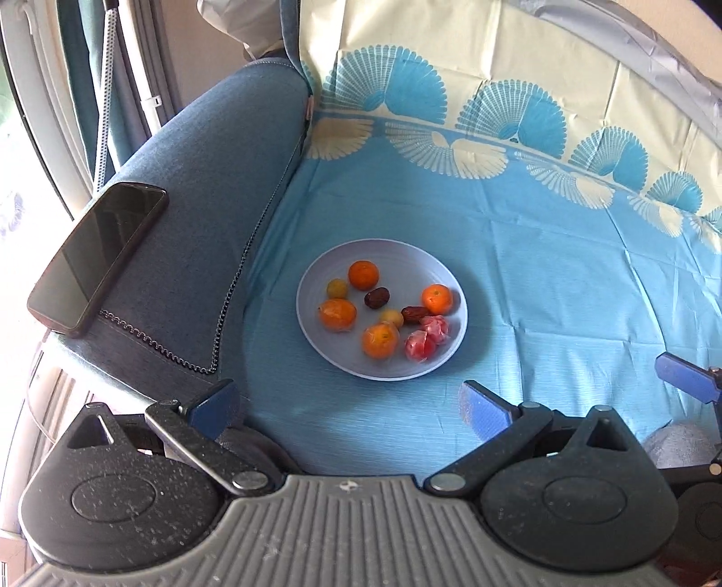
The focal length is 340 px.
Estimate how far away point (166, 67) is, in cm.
69.1
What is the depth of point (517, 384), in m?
0.343
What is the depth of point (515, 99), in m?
0.561
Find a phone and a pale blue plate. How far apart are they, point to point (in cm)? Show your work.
Phone: at (68, 292), depth ≈ 19.6 cm
Pale blue plate: at (407, 267), depth ≈ 42.7 cm
Gap in the image plane ≈ 29.7 cm
Depth gap = 42.7 - 19.6 = 23.1 cm
Straight-line distance = sqrt(gap in the image plane^2 + depth gap^2) = sqrt(29.7^2 + 23.1^2) = 37.6 cm
